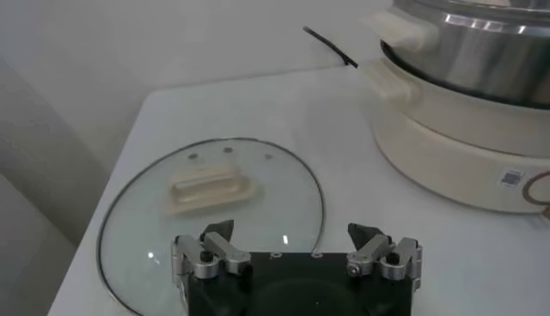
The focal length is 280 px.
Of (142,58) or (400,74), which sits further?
(142,58)

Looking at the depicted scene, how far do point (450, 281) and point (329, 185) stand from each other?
0.170 m

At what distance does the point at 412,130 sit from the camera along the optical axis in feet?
1.117

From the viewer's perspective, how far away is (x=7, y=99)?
57.2 centimetres

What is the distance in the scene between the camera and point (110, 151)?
687mm

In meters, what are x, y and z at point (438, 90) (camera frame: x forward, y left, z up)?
(0.284, -0.165, 0.073)

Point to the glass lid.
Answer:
(210, 210)

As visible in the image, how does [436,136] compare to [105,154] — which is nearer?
[436,136]

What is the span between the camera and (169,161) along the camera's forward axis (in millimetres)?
427

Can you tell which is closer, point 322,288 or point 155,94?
point 322,288

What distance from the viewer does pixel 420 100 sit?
30.9 cm

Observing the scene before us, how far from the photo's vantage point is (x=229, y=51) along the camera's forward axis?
0.591 m

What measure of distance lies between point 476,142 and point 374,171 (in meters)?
0.132

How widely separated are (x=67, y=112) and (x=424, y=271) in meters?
0.719

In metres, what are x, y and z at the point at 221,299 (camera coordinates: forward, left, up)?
(0.125, 0.024, -0.060)

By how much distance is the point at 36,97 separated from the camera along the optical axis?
0.580 m

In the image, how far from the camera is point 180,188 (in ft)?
1.090

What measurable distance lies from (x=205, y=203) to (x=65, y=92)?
1.560 ft
